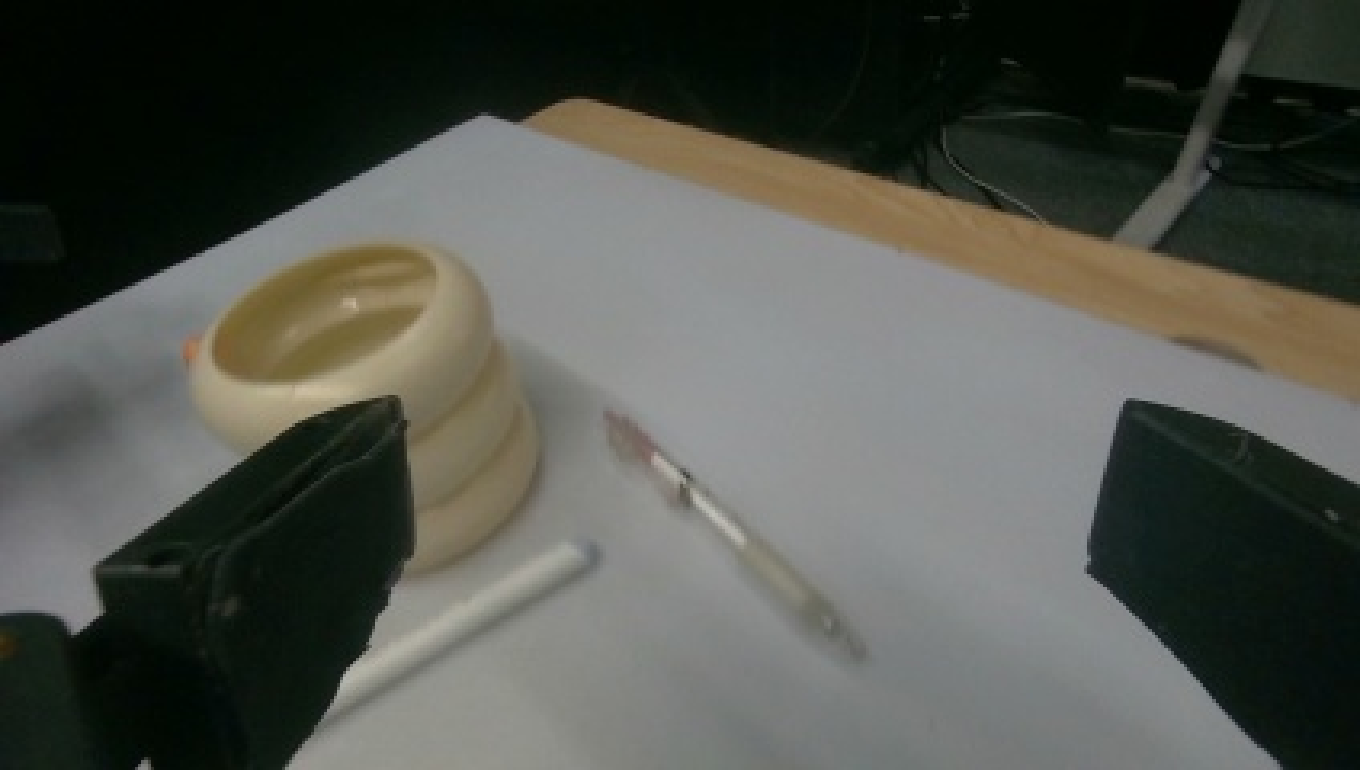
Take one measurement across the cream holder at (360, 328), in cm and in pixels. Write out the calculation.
Actual size ≈ 12.5 cm
Edges: (253, 289), (531, 480)
Size in the image = √((531 - 253)² + (480 - 289)²) = 337 px
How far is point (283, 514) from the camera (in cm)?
6.2
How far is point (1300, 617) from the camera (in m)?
0.06
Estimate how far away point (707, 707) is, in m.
0.22
